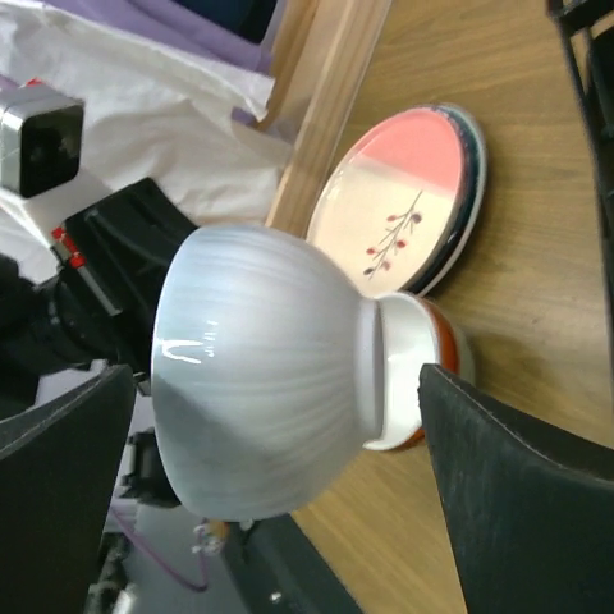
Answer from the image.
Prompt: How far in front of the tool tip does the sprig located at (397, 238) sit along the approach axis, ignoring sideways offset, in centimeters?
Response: 26.0

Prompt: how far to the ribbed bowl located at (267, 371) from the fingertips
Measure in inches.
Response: 0.1

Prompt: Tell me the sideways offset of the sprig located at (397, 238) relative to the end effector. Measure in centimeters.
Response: right by 10.0

